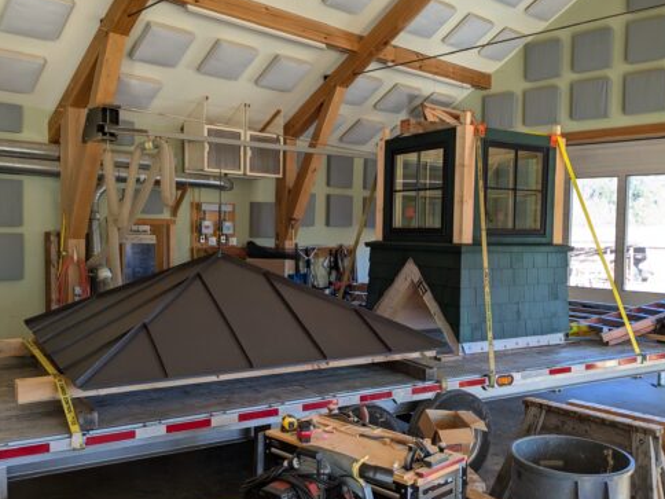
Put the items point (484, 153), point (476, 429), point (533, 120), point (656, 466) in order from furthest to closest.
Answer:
point (533, 120), point (484, 153), point (476, 429), point (656, 466)

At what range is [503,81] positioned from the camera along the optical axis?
10139 millimetres

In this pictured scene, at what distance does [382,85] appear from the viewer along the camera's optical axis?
935 cm

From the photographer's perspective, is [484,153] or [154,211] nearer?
[484,153]

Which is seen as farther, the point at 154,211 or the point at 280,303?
the point at 154,211

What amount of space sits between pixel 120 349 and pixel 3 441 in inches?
31.1

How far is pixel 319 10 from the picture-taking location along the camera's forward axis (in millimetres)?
7736

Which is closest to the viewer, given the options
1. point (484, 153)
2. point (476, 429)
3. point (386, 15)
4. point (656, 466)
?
point (656, 466)

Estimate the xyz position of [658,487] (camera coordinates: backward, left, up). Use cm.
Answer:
(-339, -182, -133)

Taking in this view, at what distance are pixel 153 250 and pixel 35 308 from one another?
1.63m

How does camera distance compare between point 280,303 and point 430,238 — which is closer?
point 280,303

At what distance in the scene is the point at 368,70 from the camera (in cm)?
875

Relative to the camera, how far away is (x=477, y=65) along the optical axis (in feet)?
32.4

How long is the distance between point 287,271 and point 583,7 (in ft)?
19.9

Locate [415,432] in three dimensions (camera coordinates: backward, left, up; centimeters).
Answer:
(-407, -55, -121)

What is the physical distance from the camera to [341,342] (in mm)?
4327

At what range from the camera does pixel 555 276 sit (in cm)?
593

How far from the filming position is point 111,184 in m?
5.76

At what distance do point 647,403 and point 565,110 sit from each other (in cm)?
481

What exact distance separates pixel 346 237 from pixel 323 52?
146 inches

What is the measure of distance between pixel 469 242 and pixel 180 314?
2.60 metres

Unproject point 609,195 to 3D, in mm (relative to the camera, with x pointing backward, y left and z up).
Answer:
(-9259, -4213, 816)

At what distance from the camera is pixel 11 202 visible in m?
7.68
